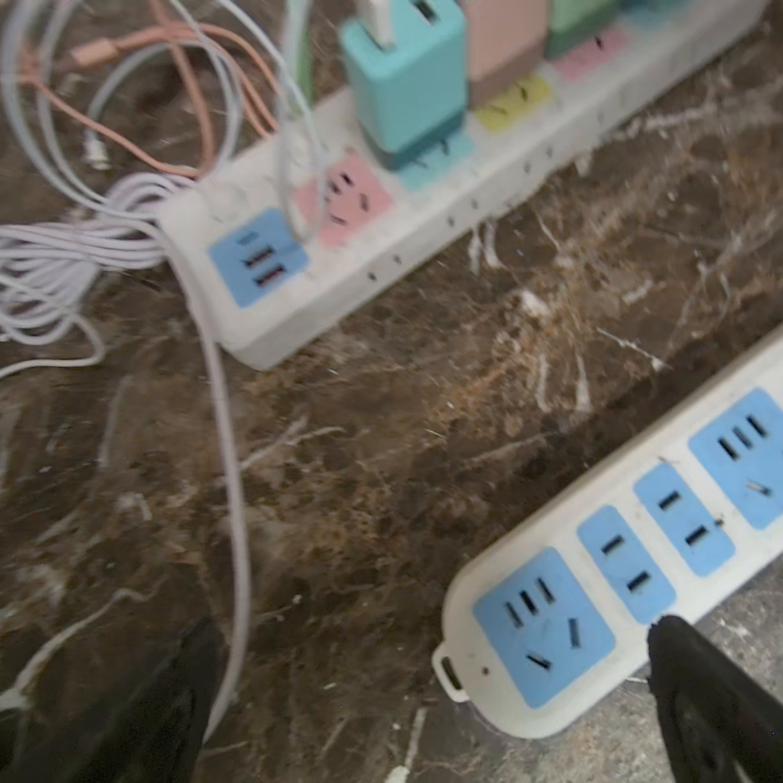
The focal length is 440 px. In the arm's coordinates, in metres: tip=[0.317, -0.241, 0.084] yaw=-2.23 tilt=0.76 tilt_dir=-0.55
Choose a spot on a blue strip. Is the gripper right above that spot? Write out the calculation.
Blue strip: at (688, 515)
Where the gripper would land: (445, 604)
Error right in the image ≈ 0.081 m
Error up in the image ≈ 0.026 m
Image right, in the arm's axes = (cos(yaw), sin(yaw)) = (cos(-2.23), sin(-2.23)) = (-0.612, -0.790)
Image up, in the arm's axes = (-sin(yaw), cos(yaw)) = (0.790, -0.612)
Move = error right * image right + error up * image up = 0.081 * (-0.612, -0.790) + 0.026 * (0.790, -0.612) = (-0.029, -0.080) m
Target = tip + move = (0.317, -0.241) + (-0.029, -0.080) = (0.288, -0.321) m
Length of the move = sqrt((-0.029)^2 + (-0.080)^2) = 0.085 m
Lined up (within 0.02 m)? 0.085 >= 0.02, so no
